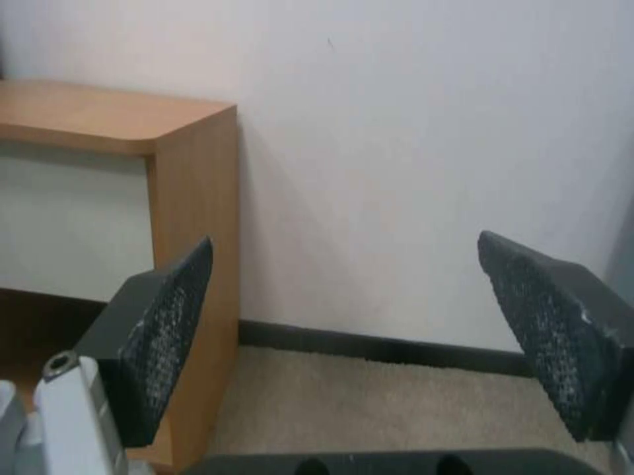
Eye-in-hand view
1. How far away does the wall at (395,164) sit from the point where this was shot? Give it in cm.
67.6
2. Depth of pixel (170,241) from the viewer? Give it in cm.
40.2
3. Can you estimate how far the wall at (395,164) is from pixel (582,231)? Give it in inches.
17.5
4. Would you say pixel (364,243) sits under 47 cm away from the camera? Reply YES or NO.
NO.
